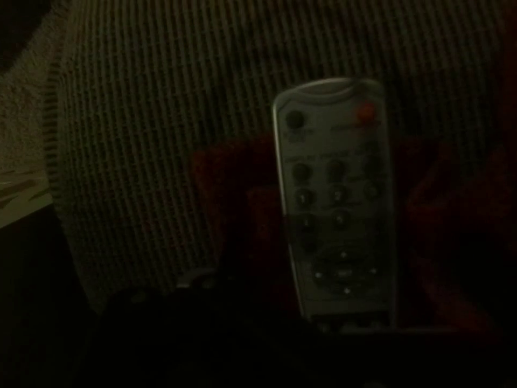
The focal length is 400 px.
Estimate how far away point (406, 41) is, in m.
0.183
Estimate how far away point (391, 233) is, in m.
0.147
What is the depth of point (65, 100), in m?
0.218
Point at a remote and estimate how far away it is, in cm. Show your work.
Pixel: (330, 112)
Edges: (325, 79), (351, 313)
Apparent size = sqrt((351 - 325)^2 + (313 - 79)^2) = 235 px
Physical size: about 8.9 cm
Depth = focal length * physical size / apparent size = 400 * 8.9 / 235 = 15.1 cm
